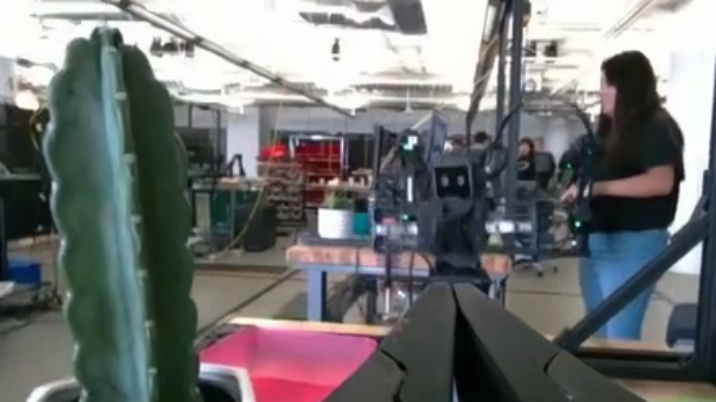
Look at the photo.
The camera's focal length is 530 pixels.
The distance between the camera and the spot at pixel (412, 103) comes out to 4.95 m.
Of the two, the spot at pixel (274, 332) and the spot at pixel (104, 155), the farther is the spot at pixel (274, 332).
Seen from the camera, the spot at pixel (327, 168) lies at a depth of 4.80 m.
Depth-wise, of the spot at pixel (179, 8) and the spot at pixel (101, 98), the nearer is the spot at pixel (101, 98).
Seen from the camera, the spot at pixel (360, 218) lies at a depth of 1.96 m.
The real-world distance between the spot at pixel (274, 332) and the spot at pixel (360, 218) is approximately 1.26 m.
